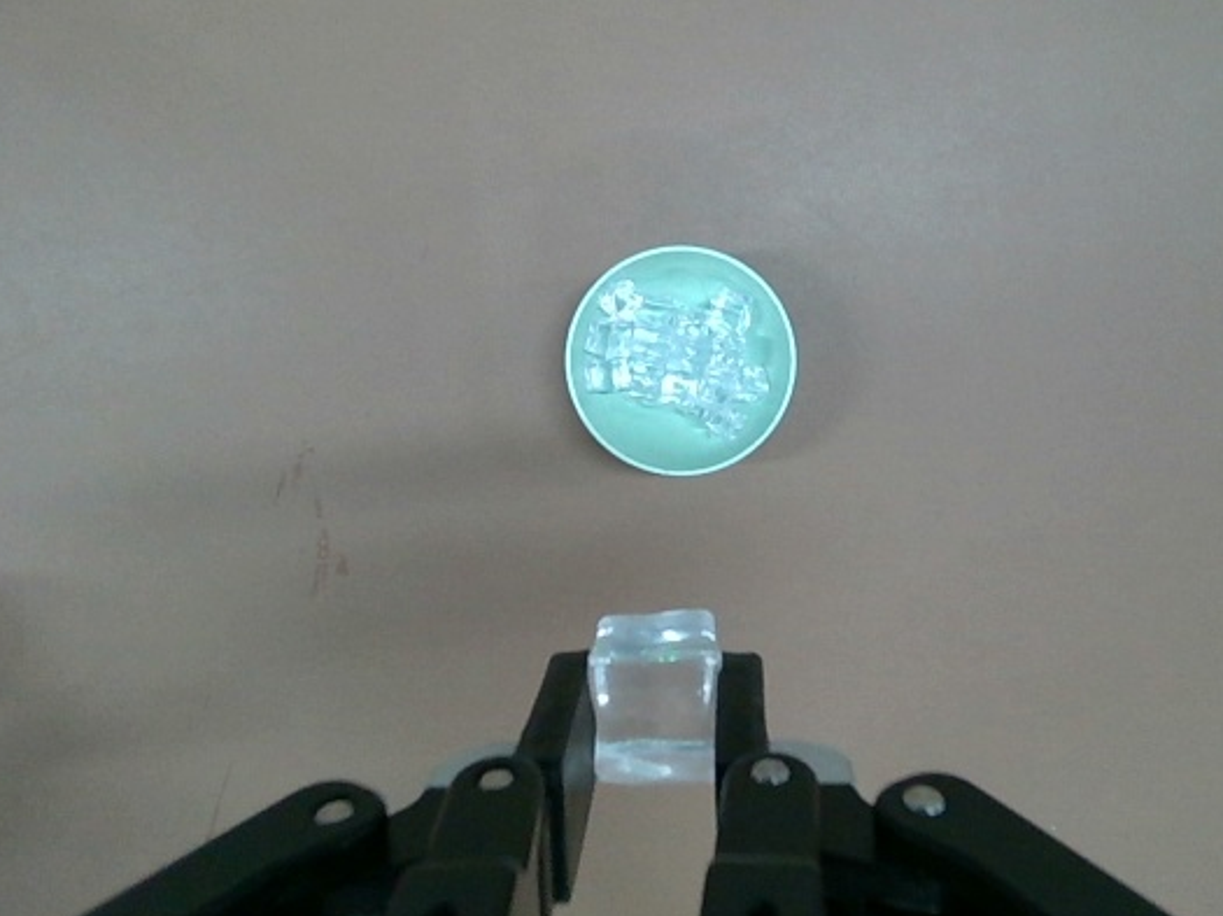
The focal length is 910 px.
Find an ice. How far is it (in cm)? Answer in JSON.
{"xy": [653, 663], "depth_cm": 15.2}
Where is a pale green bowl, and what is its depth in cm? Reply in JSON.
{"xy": [653, 439], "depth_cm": 55.5}
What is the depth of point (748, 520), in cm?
59.1
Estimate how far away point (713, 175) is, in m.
0.569
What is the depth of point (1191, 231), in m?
0.574
